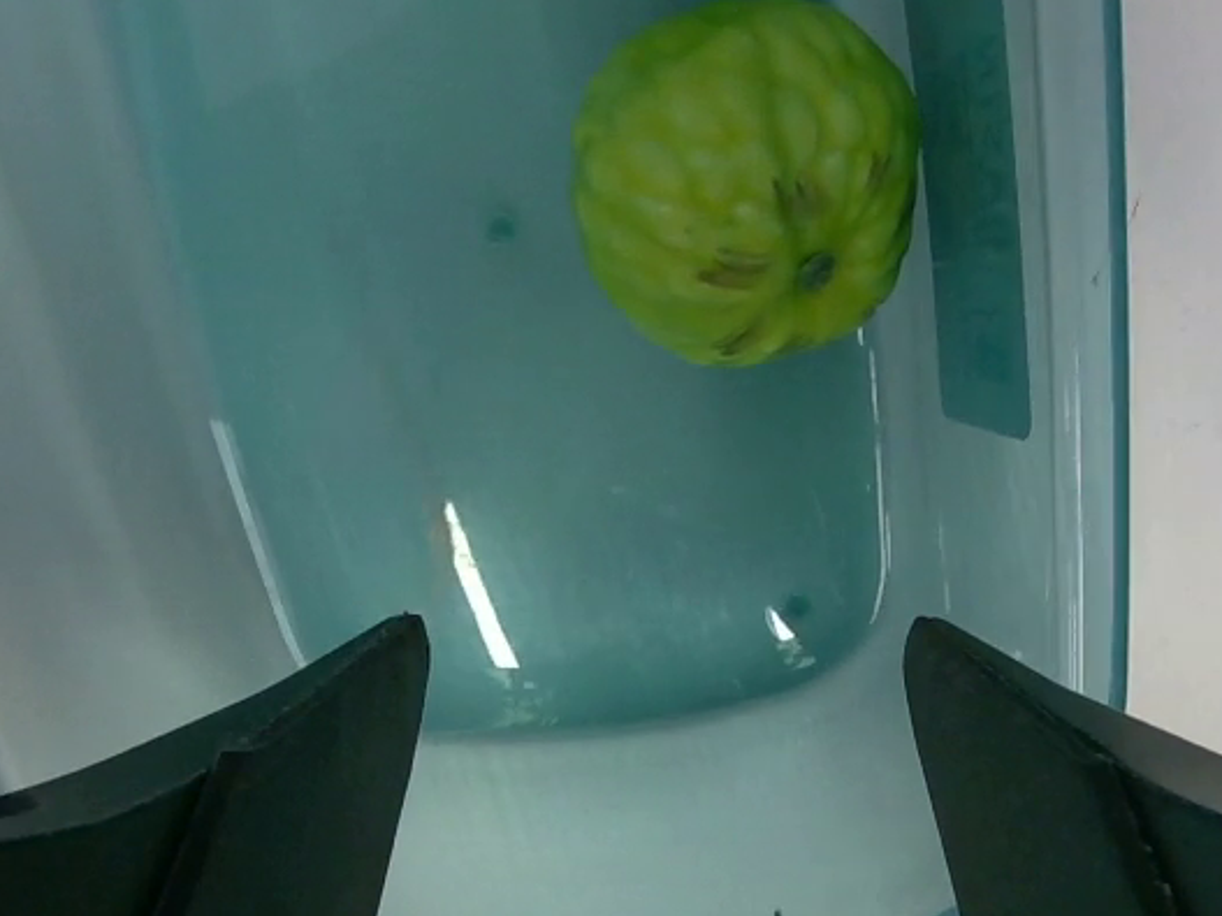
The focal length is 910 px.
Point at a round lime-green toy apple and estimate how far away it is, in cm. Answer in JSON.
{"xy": [747, 135], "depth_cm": 16.5}
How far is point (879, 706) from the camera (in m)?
0.27
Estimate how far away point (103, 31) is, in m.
0.23
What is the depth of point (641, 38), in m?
0.18
